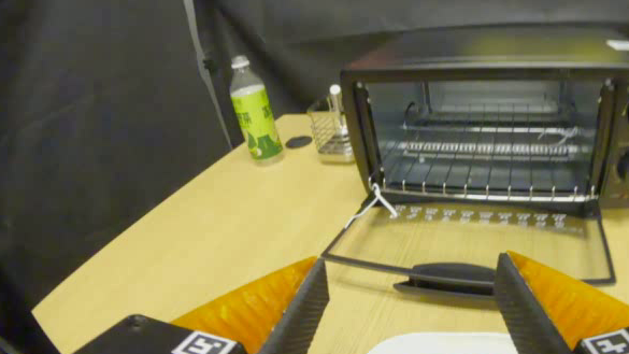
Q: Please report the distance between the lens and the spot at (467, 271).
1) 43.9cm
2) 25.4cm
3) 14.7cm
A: 2)
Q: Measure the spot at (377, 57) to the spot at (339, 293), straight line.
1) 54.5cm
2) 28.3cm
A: 2)
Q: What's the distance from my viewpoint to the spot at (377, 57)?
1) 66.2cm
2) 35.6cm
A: 2)
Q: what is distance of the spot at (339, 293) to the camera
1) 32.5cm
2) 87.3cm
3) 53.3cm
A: 1)
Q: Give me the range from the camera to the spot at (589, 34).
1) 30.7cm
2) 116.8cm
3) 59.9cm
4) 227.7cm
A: 1)
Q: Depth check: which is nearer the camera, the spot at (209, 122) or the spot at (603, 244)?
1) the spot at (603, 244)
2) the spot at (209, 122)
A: 1)
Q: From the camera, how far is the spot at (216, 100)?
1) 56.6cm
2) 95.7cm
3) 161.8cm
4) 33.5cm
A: 2)
